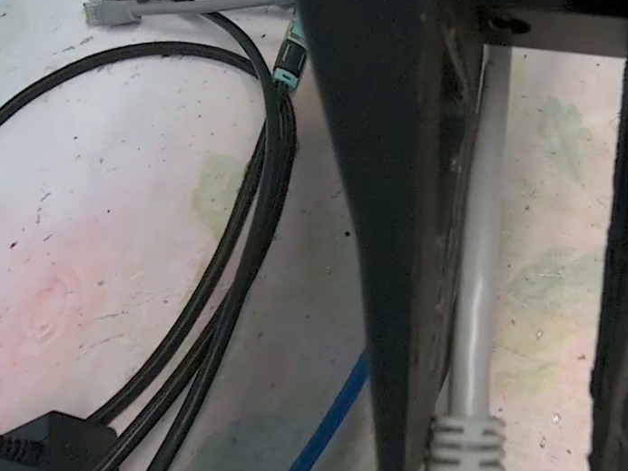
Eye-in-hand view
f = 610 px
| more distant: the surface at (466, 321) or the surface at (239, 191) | the surface at (239, 191) |
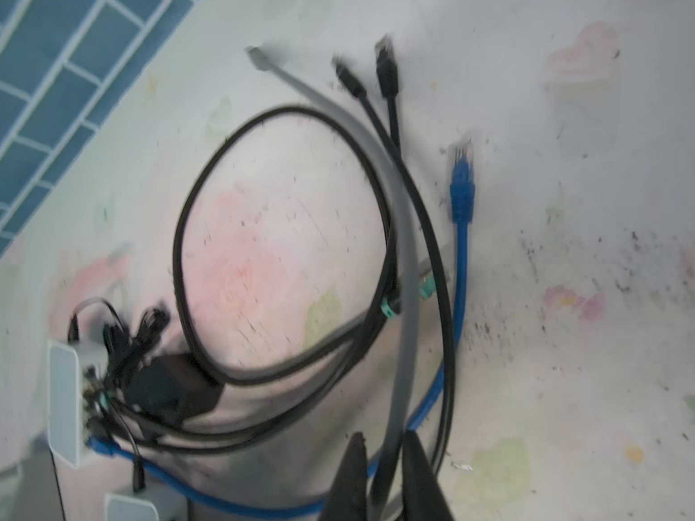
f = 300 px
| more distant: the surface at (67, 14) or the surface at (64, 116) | the surface at (64, 116) |
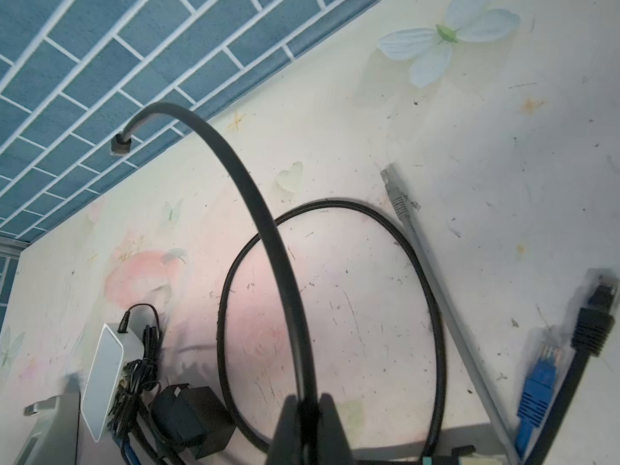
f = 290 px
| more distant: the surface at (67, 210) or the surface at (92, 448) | the surface at (67, 210) |
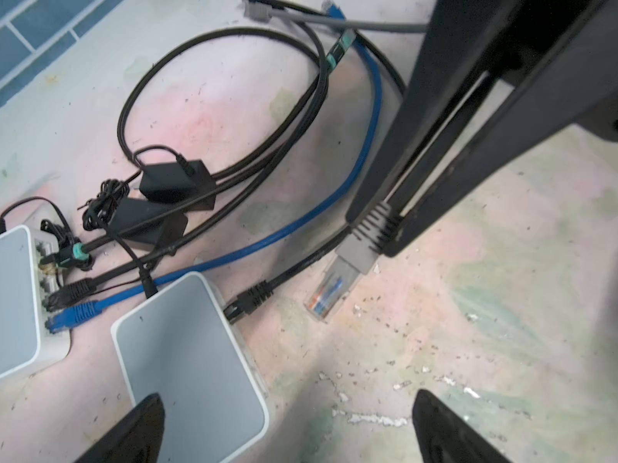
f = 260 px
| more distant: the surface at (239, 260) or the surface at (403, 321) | the surface at (239, 260) |
